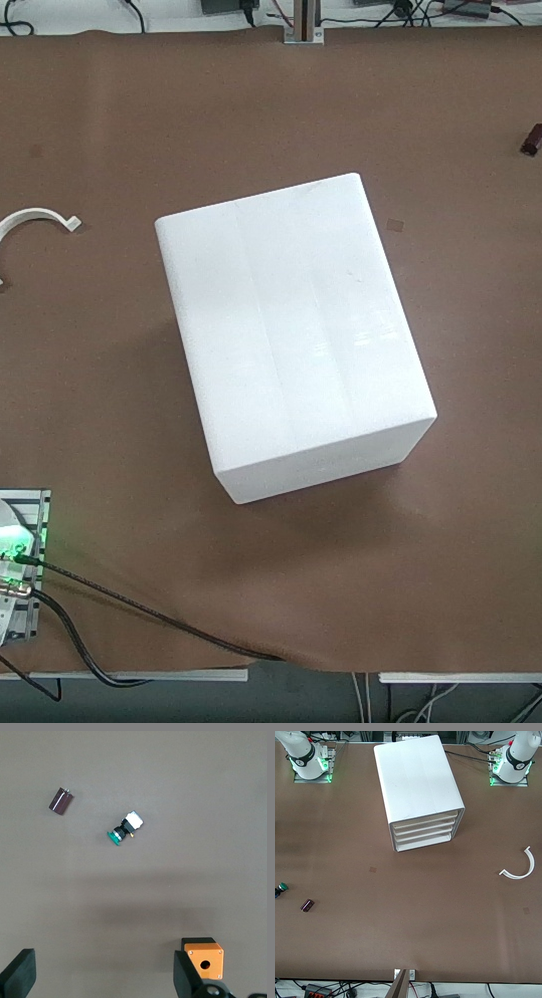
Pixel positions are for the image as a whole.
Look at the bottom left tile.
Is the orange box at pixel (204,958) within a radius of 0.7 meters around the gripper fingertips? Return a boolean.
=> True
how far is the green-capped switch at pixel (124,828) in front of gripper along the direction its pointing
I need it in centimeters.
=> About 36.0 centimeters.
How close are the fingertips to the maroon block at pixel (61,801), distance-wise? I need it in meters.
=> About 0.414 meters.
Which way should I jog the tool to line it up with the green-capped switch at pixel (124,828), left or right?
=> Right.
